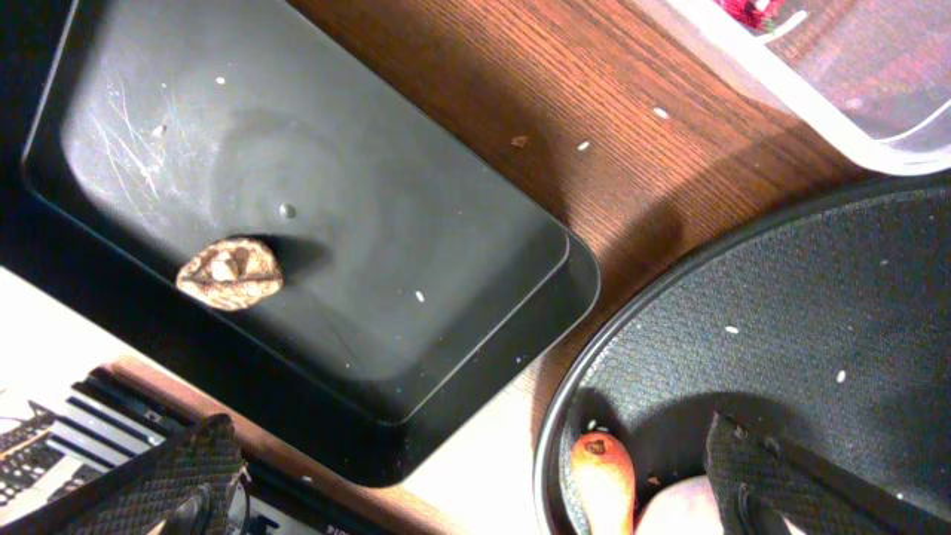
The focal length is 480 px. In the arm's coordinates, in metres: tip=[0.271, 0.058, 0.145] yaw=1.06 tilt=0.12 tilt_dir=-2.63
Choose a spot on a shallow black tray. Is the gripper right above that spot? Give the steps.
Shallow black tray: at (216, 119)
Where the gripper would land: (506, 218)
Offset right in the picture ~ -0.139 m
Offset up in the picture ~ 0.044 m
Picture right, in the arm's axes = (cos(yaw), sin(yaw)) = (cos(1.06), sin(1.06)) = (0.489, 0.872)
Picture up, in the arm's axes = (-sin(yaw), cos(yaw)) = (-0.872, 0.489)
Move = offset right * picture right + offset up * picture up = -0.139 * (0.489, 0.872) + 0.044 * (-0.872, 0.489) = (-0.106, -0.100) m
Target = tip + move = (0.271, 0.058) + (-0.106, -0.100) = (0.165, -0.042) m
Length of the move = sqrt((-0.106)**2 + (-0.100)**2) = 0.146 m
Lined up (within 0.02 m)? 0.146 >= 0.02, so no
